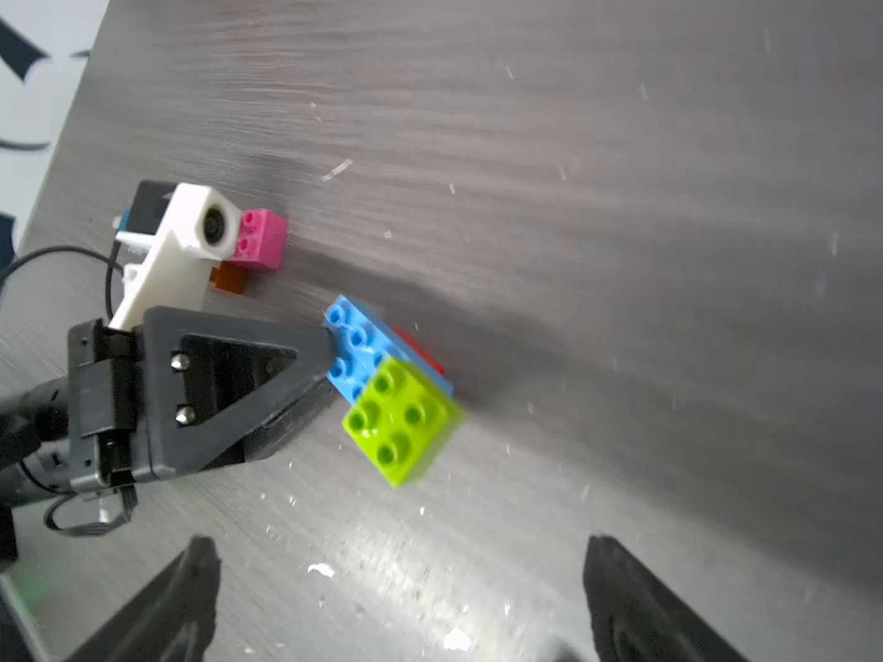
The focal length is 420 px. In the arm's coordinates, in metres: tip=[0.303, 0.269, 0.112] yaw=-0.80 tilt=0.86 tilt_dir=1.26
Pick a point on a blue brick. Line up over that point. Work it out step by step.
Blue brick: pixel (354, 345)
Spot straight below the gripper: (532, 505)
Error right in the image ≈ -0.059 m
Error up in the image ≈ 0.060 m
Image right, in the arm's axes = (cos(yaw), sin(yaw)) = (cos(-0.80), sin(-0.80)) = (0.697, -0.717)
Image up, in the arm's axes = (-sin(yaw), cos(yaw)) = (0.717, 0.697)
Move = error right × image right + error up × image up = -0.059 × (0.697, -0.717) + 0.060 × (0.717, 0.697) = (0.002, 0.084) m
Goal = tip + move = (0.303, 0.269) + (0.002, 0.084) = (0.305, 0.353) m
Distance to move = √(0.002² + 0.084²) = 0.084 m
Lined up before moving (within 0.02 m)? 0.084 ≥ 0.02, so no
